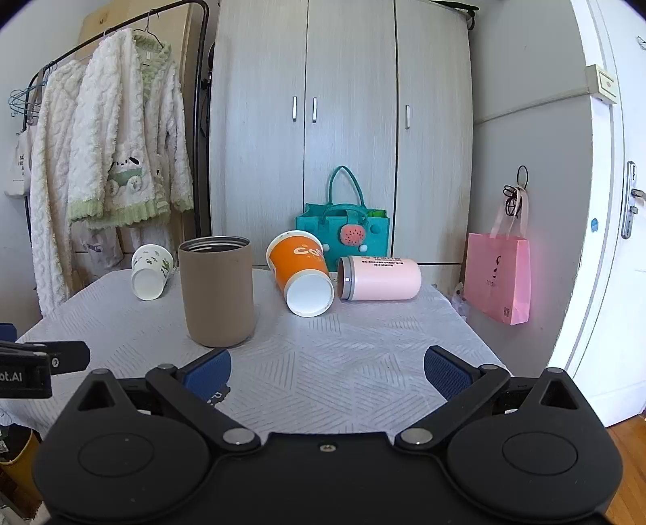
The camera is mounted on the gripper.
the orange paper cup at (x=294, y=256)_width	7 cm
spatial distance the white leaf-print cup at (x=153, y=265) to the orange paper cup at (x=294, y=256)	21 cm
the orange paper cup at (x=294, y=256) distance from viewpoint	39 cm
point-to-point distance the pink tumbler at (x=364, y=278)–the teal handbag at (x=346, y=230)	54 cm
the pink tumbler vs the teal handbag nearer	The pink tumbler
